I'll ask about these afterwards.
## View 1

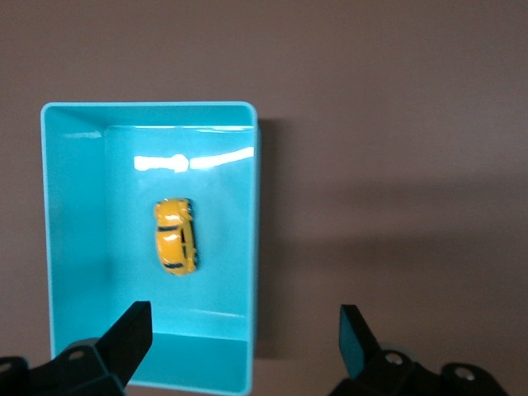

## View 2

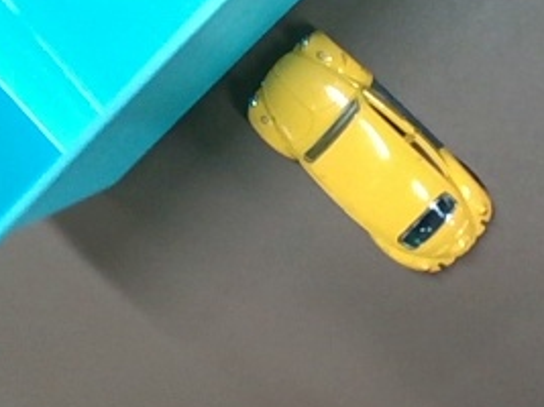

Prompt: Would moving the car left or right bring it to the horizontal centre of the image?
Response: left

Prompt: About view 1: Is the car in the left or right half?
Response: left

